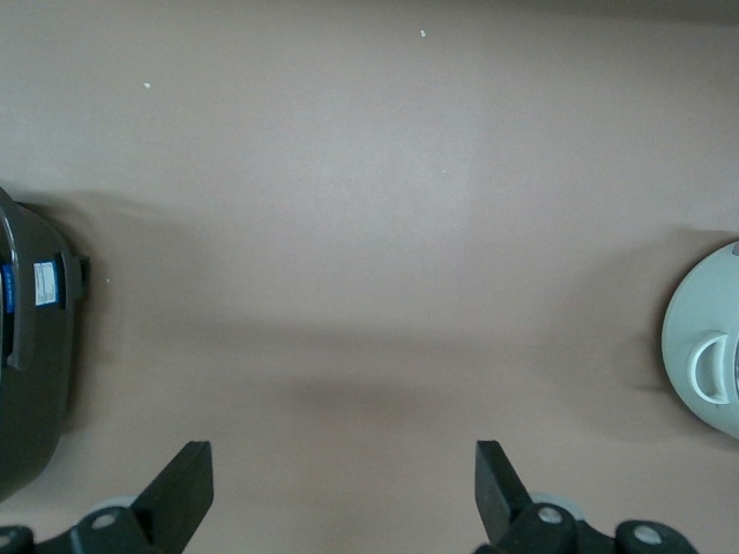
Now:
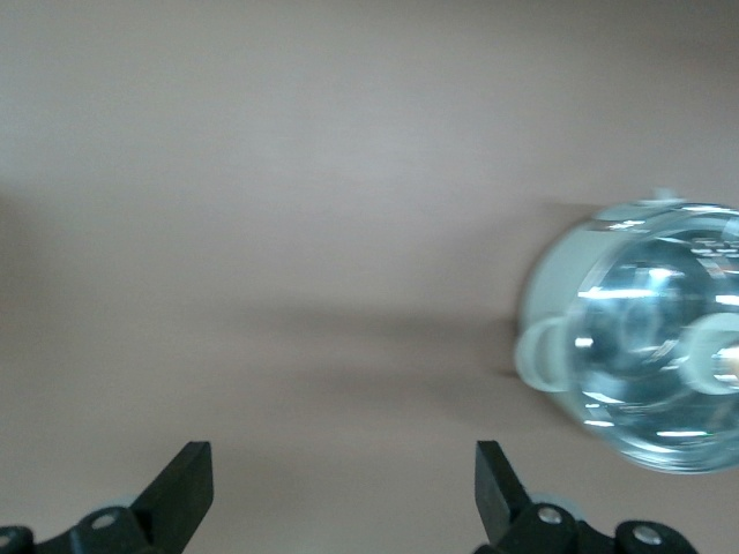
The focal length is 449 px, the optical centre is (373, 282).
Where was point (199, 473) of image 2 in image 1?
on the gripper
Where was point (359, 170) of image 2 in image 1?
[512, 200]
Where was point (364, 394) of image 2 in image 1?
[510, 407]
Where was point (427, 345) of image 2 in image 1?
[570, 361]
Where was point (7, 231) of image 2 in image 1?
[186, 256]
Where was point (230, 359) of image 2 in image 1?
[386, 374]
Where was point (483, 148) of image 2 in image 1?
[624, 180]
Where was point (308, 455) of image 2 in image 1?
[456, 465]
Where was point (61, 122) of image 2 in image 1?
[241, 157]
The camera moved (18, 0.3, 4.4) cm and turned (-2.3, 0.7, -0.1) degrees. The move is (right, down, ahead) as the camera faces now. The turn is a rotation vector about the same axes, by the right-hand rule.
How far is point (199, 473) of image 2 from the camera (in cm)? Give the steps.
In image 1: it moves with the camera, so can't triangulate
Depth by eye ~ 14.1 cm
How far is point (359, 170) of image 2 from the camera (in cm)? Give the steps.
In image 1: (512, 200)
Lens distortion: small
Corrected for the turn = (512, 200) rotated by (2.3, -0.7, 0.1) degrees = (507, 182)
Disparity in x = 507 - 359 = 148 px
Pixels from centre = 507 - 373 = 134 px
Depth = (focal length * move right - pixels from centre * move ahead) / disparity = (449 * 18 - 134 * 4.4) / 148 = (8082 - 589.6) / 148 = 7492.4 / 148 = 50.6 cm
